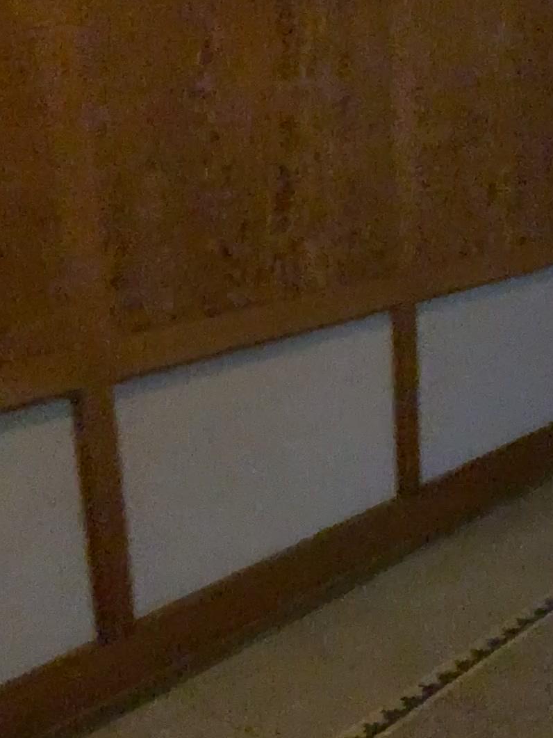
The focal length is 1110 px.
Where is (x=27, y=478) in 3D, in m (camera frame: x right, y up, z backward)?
(-0.58, -0.26, -2.68)

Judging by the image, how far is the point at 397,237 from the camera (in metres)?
3.55

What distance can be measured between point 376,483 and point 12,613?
1.38 meters

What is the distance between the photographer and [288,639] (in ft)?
10.7

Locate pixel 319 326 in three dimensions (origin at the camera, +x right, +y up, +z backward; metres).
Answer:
(0.13, 0.13, -3.35)

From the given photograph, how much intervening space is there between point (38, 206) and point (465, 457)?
2.01 m

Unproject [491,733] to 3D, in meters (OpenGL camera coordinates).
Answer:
(0.53, -0.90, -2.70)

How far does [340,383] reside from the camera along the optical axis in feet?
11.4

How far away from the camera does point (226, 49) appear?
9.57 feet

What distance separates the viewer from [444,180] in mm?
3690

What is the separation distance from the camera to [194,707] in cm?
291

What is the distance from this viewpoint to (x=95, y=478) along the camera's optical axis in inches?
110

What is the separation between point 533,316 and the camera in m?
4.25

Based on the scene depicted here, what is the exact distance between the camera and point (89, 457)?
2788 mm

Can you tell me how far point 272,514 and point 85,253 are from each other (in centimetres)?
105
